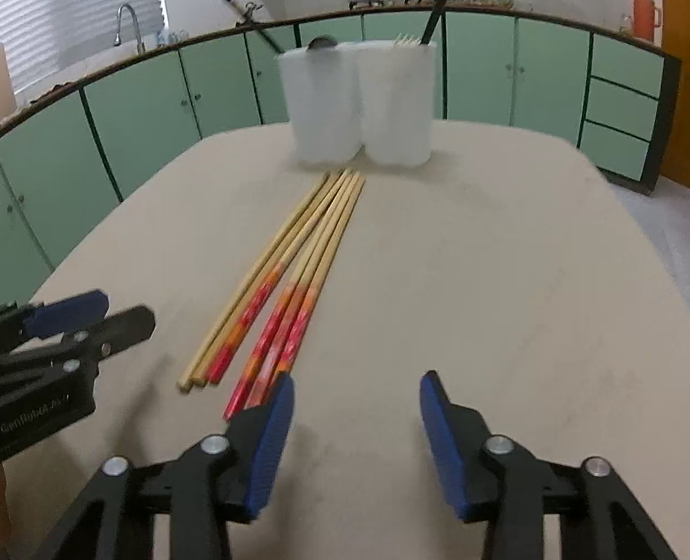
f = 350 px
how far is the spot at (x=558, y=61) from the spot at (x=478, y=35) in real life
Use inches. A rough figure will do. Just the number.
16
Estimate how far from the lens the spot at (x=156, y=502) is. Use inches. A rough figure will do. Just the number.
2
If I drew a straight line from the spot at (x=133, y=474) to the spot at (x=607, y=208), how long would it be? Use inches. A rough figure will do. Just the number.
14
Tell me the distance between the camera and the spot at (x=607, y=208). Use inches. A rough figure will do. Just the number.
10
Tell me how far it is between the spot at (x=190, y=65) and the spot at (x=156, y=502). Use inches. A rough figure will do. Just the number.
69
